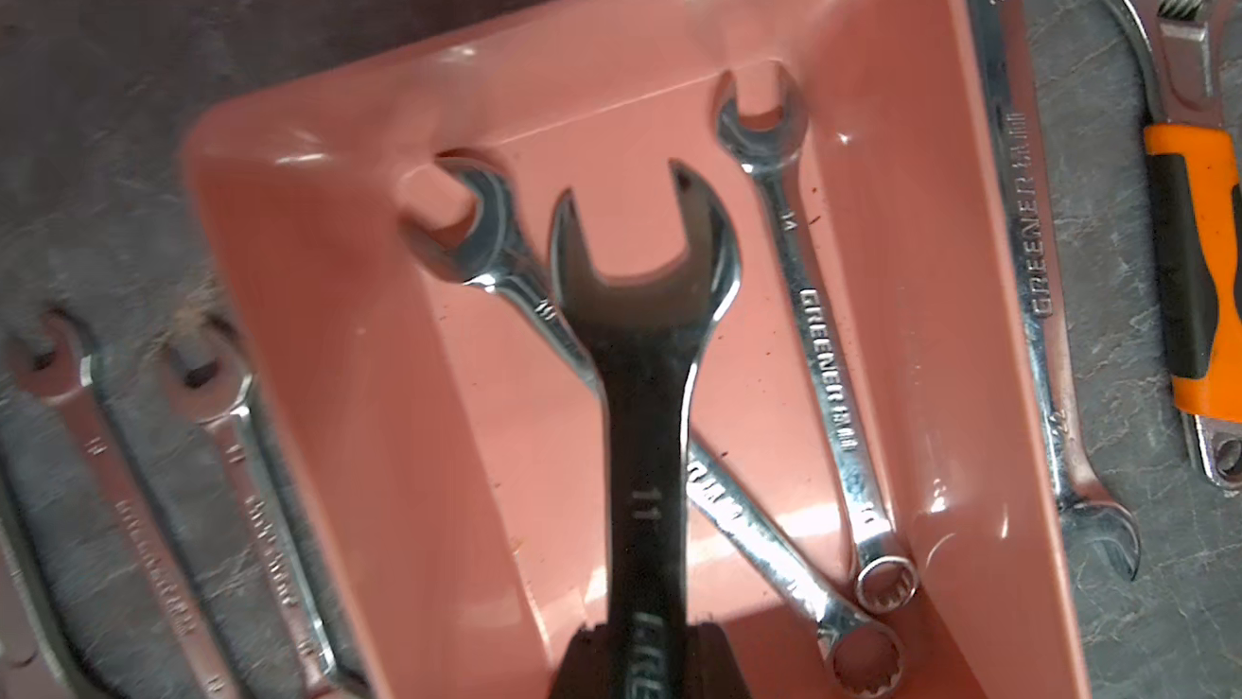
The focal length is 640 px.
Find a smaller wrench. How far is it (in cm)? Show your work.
Pixel: (763, 148)
Edges: (763, 129), (881, 613)
Span in the image = √((881 - 763)² + (613 - 129)²) = 498 px
Actual span ≈ 16.5 cm
Distance = focal length × actual span / span in the image = 640 × 16.5 / 498 = 21.2 cm
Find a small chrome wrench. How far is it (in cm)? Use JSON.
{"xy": [58, 377], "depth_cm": 21.5}
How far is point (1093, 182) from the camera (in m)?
0.218
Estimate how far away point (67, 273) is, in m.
0.212
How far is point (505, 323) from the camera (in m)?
0.215
